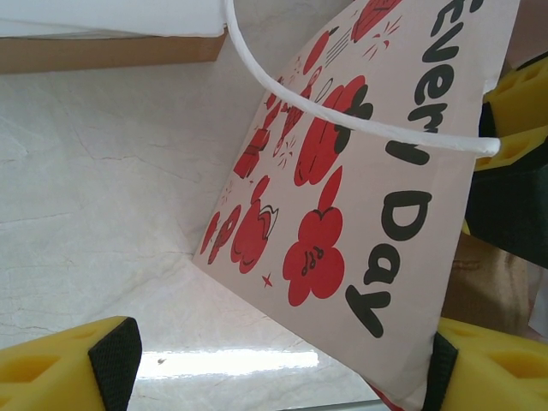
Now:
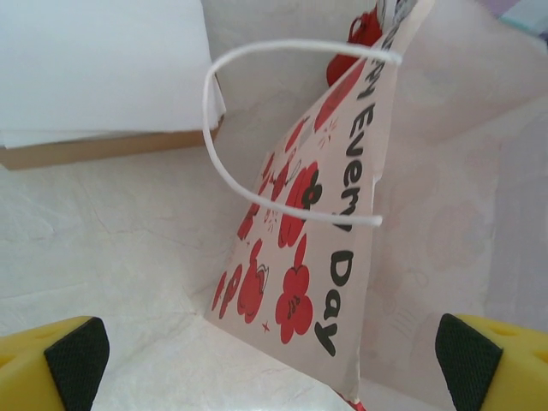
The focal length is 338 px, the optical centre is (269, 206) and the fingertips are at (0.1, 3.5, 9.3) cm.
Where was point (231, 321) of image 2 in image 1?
[222, 268]
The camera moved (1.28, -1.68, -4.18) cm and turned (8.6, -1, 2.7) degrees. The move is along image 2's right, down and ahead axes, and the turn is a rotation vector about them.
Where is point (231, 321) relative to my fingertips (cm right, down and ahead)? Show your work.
Match in image 1: (222, 268)
Lens distortion: small
Corrected for the turn = (222, 268) rotated by (-8.6, 1, -2.7) degrees = (231, 324)
Shift in y = 324 - 321 = 3 px, too small to triangulate
Depth ≈ 25.6 cm
Right of the camera = (x - centre x) · depth / focal length = (231 - 269) · 25.6 / 338 = -2.9 cm
Down from the camera = (y - centre y) · depth / focal length = (321 - 206) · 25.6 / 338 = 8.7 cm
From the fingertips = (right, down, depth) - fingertips = (-2.9, 8.7, 25.6) - (0.1, 3.5, 9.3) = (-3.0, 5.2, 16.3) cm
Between the fingers? no
